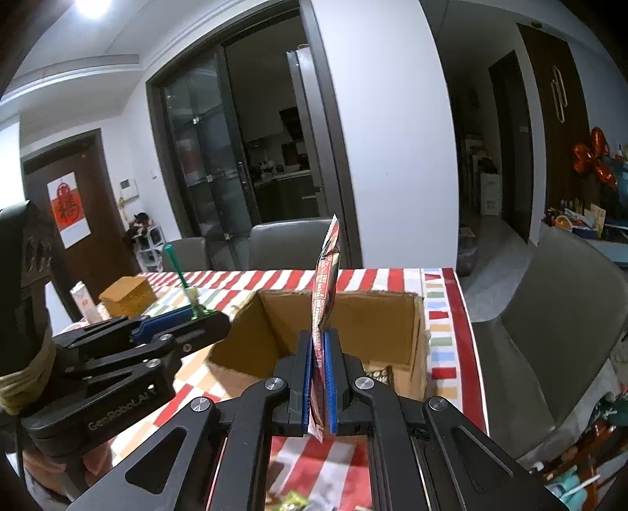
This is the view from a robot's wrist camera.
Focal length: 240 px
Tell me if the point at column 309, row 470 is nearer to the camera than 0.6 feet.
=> no
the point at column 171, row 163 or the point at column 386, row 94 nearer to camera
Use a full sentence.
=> Of the two, the point at column 171, row 163 and the point at column 386, row 94, the one nearest the camera is the point at column 386, row 94.
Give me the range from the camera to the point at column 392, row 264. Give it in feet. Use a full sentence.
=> The point at column 392, row 264 appears at a camera distance of 4.8 feet.
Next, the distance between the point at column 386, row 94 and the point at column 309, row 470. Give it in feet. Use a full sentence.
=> The straight-line distance between the point at column 386, row 94 and the point at column 309, row 470 is 4.6 feet.
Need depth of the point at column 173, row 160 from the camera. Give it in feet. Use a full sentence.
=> The distance between the lens and the point at column 173, row 160 is 5.5 feet.
